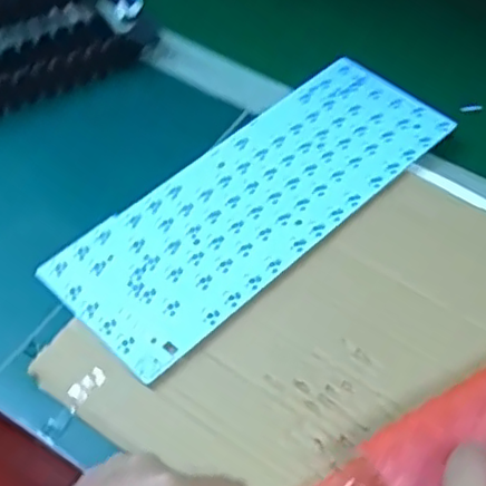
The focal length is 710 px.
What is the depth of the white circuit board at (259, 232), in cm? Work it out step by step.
Edge pixels: (88, 330), (386, 79)
Physical size ≈ 28.4 cm
Size in pixels = √((386 - 88)² + (330 - 79)²) = 390 px
Depth = focal length × physical size / size in pixels = 710 × 28.4 / 390 = 51.7 cm
